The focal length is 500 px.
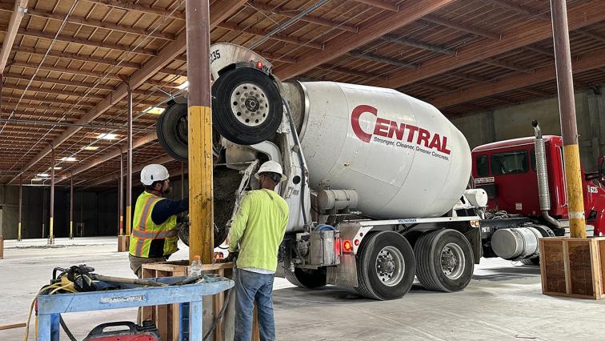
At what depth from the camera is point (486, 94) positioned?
22.5 meters

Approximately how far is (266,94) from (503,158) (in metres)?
7.48

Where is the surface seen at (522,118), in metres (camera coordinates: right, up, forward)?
(10.94, 2.57, 25.08)

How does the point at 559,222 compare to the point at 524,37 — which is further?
the point at 524,37

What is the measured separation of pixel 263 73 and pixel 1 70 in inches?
617

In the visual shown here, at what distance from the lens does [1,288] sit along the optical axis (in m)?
10.4

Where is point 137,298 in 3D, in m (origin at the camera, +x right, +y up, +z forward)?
(-1.11, -0.85, 3.34)

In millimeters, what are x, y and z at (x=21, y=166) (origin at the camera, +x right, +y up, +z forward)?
(-24418, 380, 43308)

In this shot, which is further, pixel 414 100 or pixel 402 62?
pixel 402 62

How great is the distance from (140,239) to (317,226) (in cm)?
277

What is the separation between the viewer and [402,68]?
19.9 m

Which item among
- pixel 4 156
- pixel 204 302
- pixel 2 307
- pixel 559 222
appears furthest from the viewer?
pixel 4 156

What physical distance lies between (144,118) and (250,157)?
22.7m

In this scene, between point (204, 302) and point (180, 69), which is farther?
point (180, 69)

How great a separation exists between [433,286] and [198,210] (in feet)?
17.1

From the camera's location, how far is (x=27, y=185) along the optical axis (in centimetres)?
4936

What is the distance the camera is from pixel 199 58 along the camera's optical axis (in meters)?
4.86

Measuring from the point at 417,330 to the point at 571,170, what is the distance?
14.7 ft

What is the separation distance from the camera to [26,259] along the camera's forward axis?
18765 millimetres

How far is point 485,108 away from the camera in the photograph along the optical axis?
2620 centimetres

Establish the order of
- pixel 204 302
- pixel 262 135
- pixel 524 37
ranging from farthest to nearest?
pixel 524 37, pixel 262 135, pixel 204 302

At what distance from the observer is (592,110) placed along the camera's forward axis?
23.1m

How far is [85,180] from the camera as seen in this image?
172 ft
